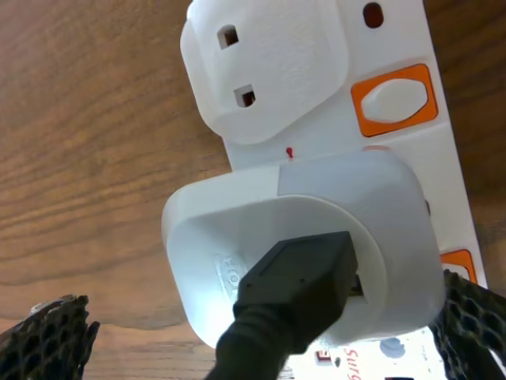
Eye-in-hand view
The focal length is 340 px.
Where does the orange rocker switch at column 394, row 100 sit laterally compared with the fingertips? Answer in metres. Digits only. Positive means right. 0.041
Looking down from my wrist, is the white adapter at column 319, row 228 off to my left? No.
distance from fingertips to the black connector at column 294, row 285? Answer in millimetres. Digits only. 50
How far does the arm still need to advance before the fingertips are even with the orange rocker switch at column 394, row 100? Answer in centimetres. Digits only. 2.3
